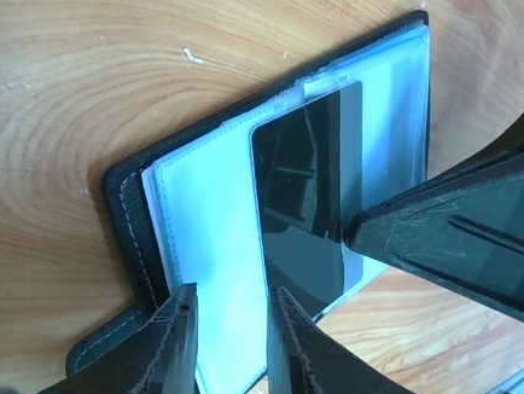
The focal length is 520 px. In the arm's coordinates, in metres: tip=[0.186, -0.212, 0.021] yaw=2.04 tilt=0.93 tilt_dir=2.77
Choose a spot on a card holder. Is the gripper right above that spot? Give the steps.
Card holder: at (121, 180)
Going straight down, the gripper lands at: (209, 285)
Gap right in the picture ≈ -0.028 m
Gap up in the picture ≈ 0.035 m
Picture right, in the arm's axes = (cos(yaw), sin(yaw)) = (cos(2.04), sin(2.04)) = (-0.452, 0.892)
Picture up, in the arm's axes = (-sin(yaw), cos(yaw)) = (-0.892, -0.452)
Move = gap right × picture right + gap up × picture up = -0.028 × (-0.452, 0.892) + 0.035 × (-0.892, -0.452) = (-0.019, -0.041) m
Target = tip + move = (0.186, -0.212) + (-0.019, -0.041) = (0.167, -0.253) m
Distance to move = √((-0.019)² + (-0.041)²) = 0.045 m
Lined up (within 0.02 m)? 0.045 ≥ 0.02, so no
